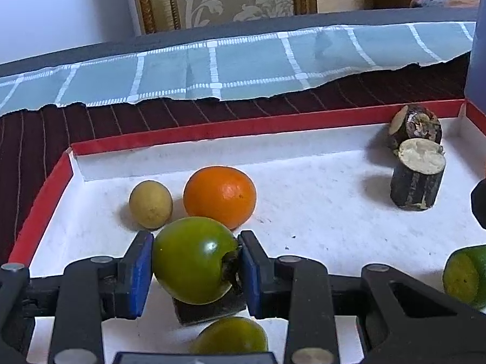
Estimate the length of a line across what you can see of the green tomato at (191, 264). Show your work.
Actual span ≈ 3.2 cm
Endpoints: (186, 302), (199, 217)
Apparent span = √((199 − 186)² + (302 − 217)²) = 86 px
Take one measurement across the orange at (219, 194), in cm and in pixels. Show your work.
Actual span ≈ 4.2 cm
Endpoints: (186, 183), (254, 206)
Apparent span = √((254 − 186)² + (206 − 183)²) = 72 px
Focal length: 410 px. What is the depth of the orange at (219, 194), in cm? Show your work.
Distance from the camera = focal length × actual span ÷ apparent span = 410 × 4.2 ÷ 72 = 23.9 cm
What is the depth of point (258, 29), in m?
0.534
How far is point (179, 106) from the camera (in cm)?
38.2
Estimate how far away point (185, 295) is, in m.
0.137
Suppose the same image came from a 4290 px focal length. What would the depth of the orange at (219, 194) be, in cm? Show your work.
Distance from the camera = focal length × actual span ÷ apparent span = 4290 × 4.2 ÷ 72 = 250.2 cm
